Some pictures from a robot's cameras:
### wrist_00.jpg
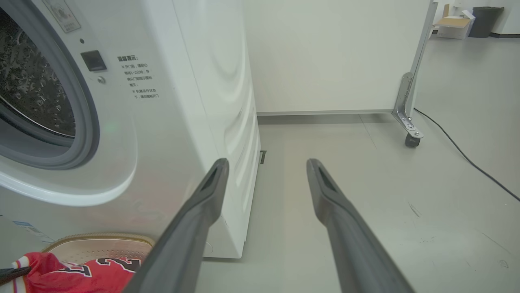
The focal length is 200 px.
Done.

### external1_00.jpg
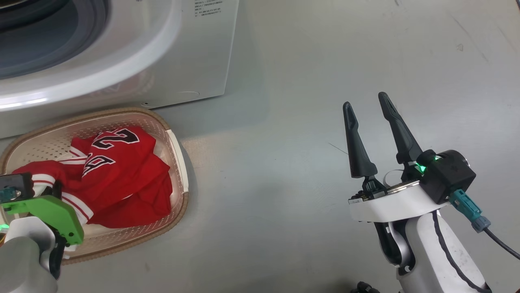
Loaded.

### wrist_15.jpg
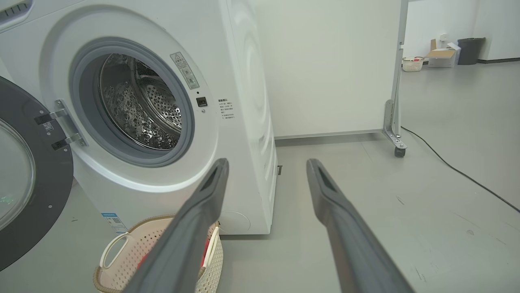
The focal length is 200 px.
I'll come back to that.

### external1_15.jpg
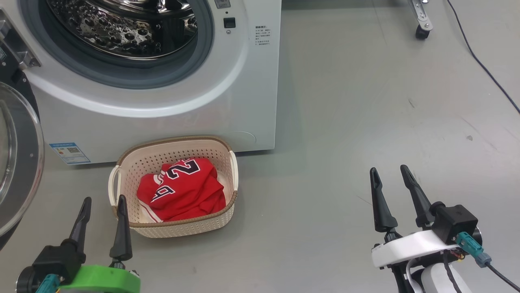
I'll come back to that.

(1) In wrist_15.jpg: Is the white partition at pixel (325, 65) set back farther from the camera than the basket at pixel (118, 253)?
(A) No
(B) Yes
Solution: B
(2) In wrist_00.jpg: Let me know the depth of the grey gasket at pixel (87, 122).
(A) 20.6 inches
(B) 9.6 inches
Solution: B
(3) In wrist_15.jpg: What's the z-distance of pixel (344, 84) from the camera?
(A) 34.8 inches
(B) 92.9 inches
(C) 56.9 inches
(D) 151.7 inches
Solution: A
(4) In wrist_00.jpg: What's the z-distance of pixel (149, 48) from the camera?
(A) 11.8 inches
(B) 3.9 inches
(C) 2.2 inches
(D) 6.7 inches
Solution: D
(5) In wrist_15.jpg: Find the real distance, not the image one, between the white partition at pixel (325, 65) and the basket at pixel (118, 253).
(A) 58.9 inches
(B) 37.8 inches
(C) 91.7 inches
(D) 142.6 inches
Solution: B
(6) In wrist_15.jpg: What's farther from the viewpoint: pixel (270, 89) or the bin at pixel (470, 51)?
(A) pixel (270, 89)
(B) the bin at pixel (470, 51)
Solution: B
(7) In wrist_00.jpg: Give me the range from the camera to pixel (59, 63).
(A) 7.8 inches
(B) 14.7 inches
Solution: A
